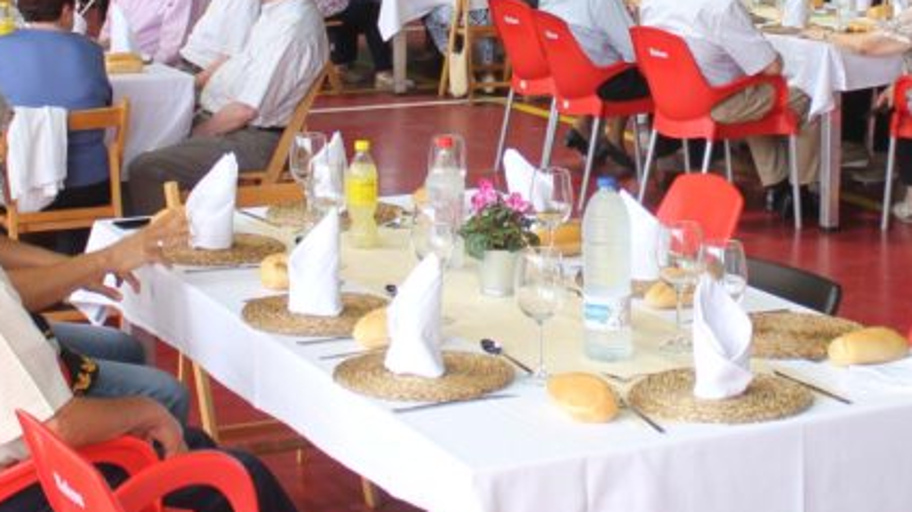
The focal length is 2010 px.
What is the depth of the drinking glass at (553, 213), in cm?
417.2
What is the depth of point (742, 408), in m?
3.133
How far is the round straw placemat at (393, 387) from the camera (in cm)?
327.5
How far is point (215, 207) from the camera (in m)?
4.207
